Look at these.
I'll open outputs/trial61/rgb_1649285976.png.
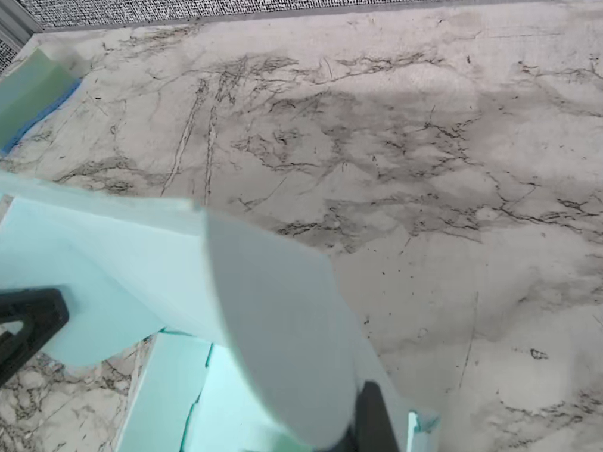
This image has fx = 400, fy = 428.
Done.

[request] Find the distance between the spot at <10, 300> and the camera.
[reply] 18.0 centimetres
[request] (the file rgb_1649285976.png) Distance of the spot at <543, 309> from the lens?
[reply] 22.1 centimetres
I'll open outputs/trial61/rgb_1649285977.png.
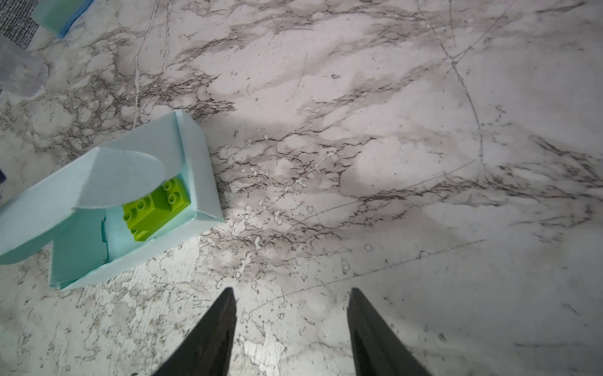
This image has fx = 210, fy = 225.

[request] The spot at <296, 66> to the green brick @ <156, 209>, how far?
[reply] 19.3 centimetres
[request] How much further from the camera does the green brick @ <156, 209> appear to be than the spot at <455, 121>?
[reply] 2.6 centimetres
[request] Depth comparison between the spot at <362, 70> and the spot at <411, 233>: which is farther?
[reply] the spot at <362, 70>
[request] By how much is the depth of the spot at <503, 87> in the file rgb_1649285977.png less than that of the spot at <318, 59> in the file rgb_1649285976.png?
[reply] 21.0 centimetres
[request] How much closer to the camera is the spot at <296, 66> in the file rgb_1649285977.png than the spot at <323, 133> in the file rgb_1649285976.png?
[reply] 10.7 centimetres
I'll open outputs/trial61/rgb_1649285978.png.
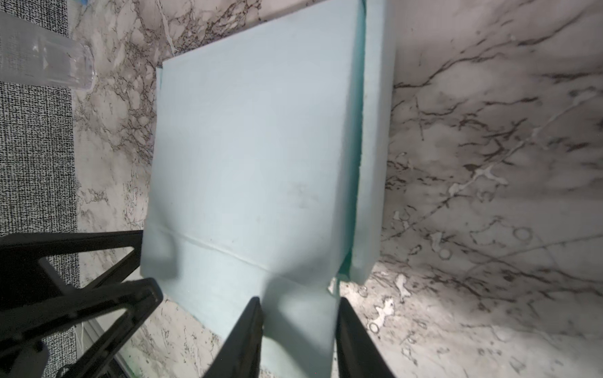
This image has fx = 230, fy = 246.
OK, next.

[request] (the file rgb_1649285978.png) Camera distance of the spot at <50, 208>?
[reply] 47.6 centimetres
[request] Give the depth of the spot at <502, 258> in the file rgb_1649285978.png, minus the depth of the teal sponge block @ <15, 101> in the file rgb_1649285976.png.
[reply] -37.1 centimetres
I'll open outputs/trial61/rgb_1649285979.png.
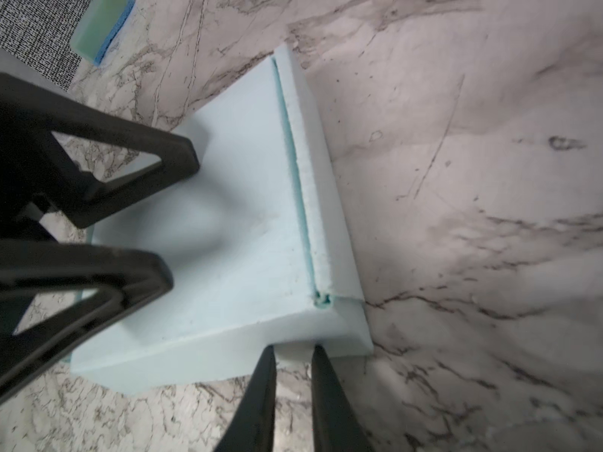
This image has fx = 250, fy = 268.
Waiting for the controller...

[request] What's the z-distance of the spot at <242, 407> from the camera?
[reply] 6.7 centimetres
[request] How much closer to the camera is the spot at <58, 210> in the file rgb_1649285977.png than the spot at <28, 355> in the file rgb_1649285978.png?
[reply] 3.4 centimetres
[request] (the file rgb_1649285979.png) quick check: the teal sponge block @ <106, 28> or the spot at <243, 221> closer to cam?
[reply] the spot at <243, 221>
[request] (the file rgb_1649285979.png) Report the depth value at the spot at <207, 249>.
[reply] 10.0 centimetres
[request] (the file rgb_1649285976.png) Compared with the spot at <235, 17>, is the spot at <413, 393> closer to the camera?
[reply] yes
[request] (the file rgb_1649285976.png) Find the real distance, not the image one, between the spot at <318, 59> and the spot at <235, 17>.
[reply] 15.6 centimetres
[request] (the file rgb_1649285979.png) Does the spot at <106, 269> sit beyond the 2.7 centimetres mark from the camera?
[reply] yes
